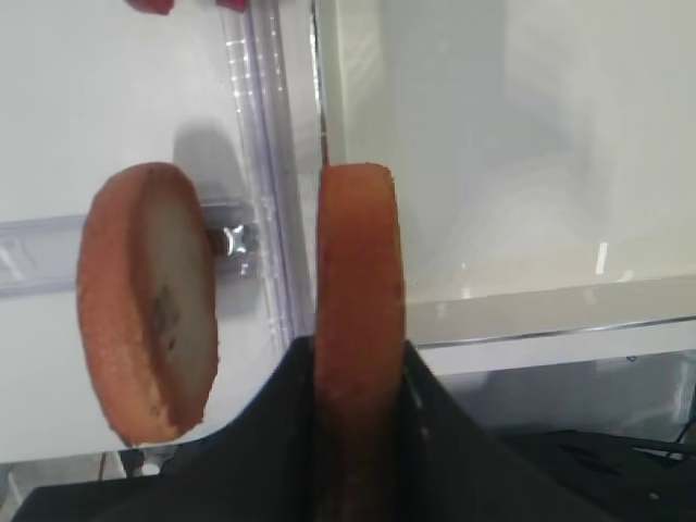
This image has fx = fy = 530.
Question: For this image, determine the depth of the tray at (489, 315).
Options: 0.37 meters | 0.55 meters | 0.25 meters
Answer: 0.25 meters

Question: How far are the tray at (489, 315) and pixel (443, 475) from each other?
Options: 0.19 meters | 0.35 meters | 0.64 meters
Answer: 0.19 meters

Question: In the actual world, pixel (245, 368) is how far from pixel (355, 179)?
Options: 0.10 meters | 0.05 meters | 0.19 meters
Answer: 0.19 meters

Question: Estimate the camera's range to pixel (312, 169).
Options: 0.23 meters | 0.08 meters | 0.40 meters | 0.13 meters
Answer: 0.23 meters

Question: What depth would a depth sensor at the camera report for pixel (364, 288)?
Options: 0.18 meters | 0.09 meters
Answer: 0.09 meters

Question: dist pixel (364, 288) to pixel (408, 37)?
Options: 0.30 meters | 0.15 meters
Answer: 0.15 meters

